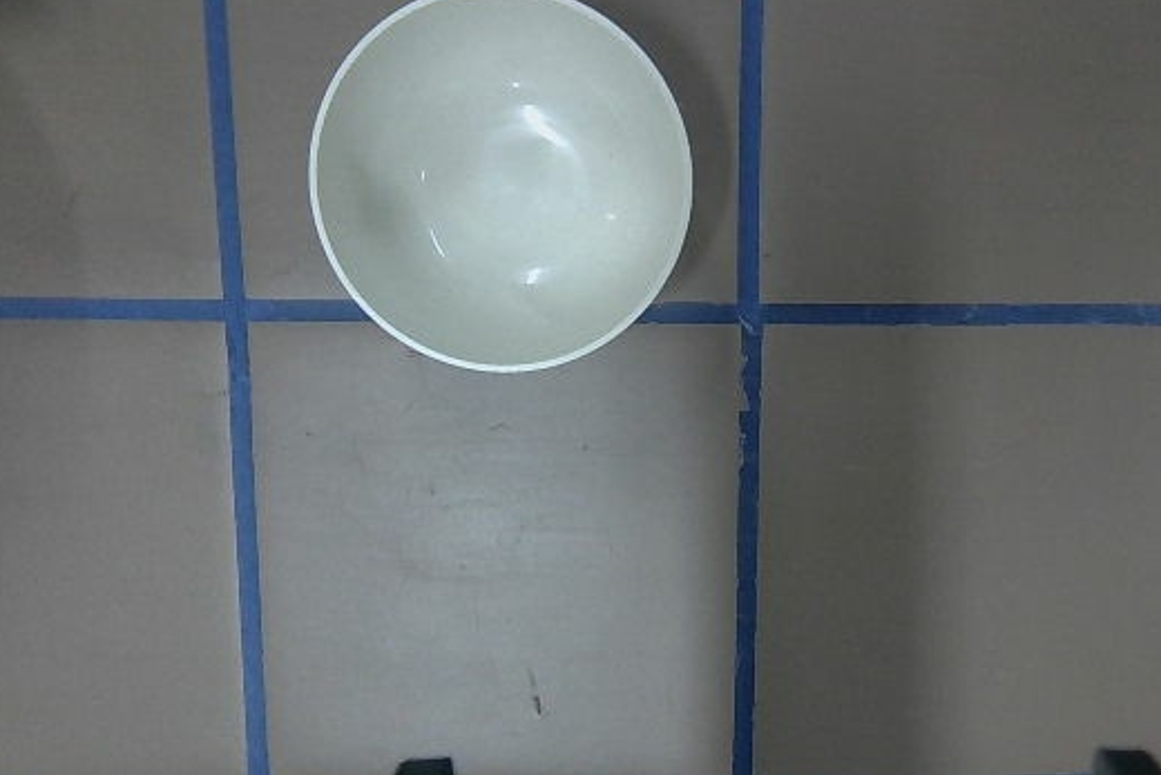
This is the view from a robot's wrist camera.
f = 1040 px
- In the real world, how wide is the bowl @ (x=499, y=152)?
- 15.6 centimeters
